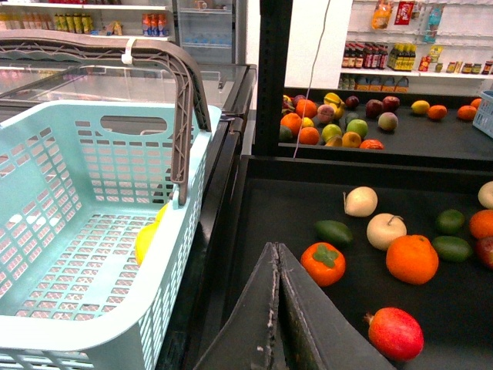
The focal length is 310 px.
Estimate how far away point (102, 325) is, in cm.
16.3
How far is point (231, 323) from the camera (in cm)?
6.7
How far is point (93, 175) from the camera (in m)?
0.512
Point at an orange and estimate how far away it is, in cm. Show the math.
Pixel: (411, 261)
Edge pixels: (412, 235), (412, 284)
Size in the image = 284 - 235 = 49 px
Actual size ~ 9.5 cm
Distance = focal length * actual size / size in the image = 310 * 9.5 / 49 = 60.1 cm
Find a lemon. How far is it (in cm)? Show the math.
Pixel: (146, 234)
Edge pixels: (135, 258), (151, 223)
Size in the image = sqrt((151 - 135)**2 + (258 - 223)**2) = 38 px
Actual size ~ 4.9 cm
Distance = focal length * actual size / size in the image = 310 * 4.9 / 38 = 40.0 cm
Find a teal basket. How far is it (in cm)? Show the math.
Pixel: (483, 119)
Edge pixels: (482, 92), (482, 131)
Size in the image = 131 - 92 = 39 px
Actual size ~ 17.0 cm
Distance = focal length * actual size / size in the image = 310 * 17.0 / 39 = 135.1 cm
